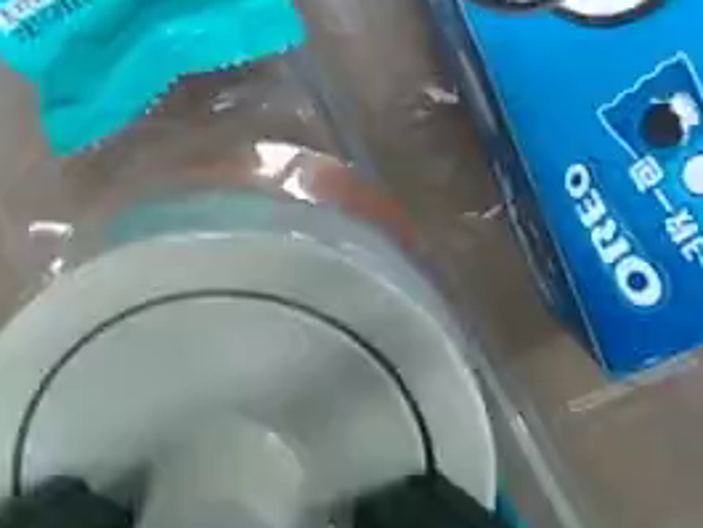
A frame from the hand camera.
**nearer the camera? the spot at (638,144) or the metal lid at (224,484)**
the metal lid at (224,484)

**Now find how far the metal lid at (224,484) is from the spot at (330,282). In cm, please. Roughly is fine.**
3 centimeters

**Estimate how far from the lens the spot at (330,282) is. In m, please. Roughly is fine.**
0.14 meters

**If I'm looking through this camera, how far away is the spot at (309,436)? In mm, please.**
145 millimeters

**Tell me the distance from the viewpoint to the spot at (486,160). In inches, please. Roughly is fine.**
12 inches

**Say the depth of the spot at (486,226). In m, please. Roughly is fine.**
0.32 meters

